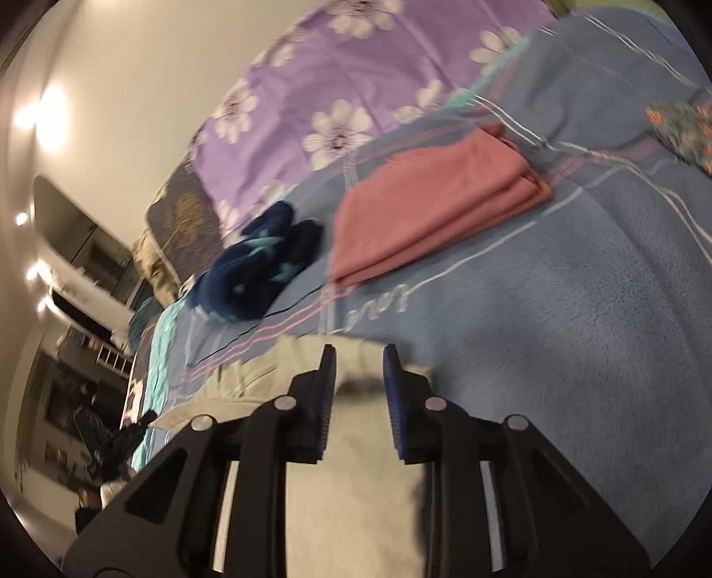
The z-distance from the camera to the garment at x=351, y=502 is 0.13 m.
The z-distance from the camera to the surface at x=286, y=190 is 0.83 m.
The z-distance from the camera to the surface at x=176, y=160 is 0.98 m.
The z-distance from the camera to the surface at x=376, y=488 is 0.13 m.
